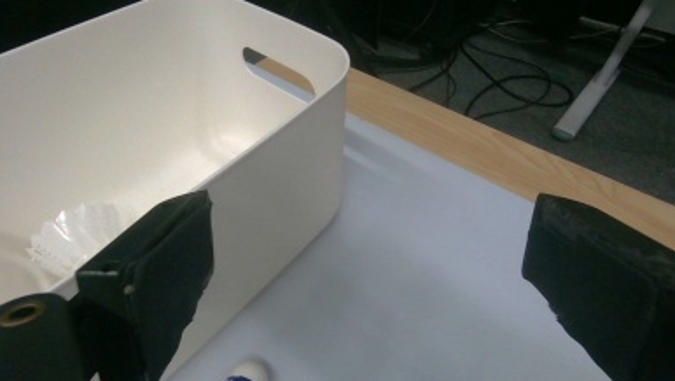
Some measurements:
Please determine whether the surface at (301, 336) is closer to the camera than the surface at (598, 278). No.
Which lies at the greater depth: the surface at (674, 63) or the surface at (431, 315)? The surface at (674, 63).
how much deeper in the frame is the surface at (126, 182) than the surface at (111, 226) Approximately 6.7 centimetres.
Guess how far the surface at (609, 28) is from the lens. Approximately 162.2 centimetres.
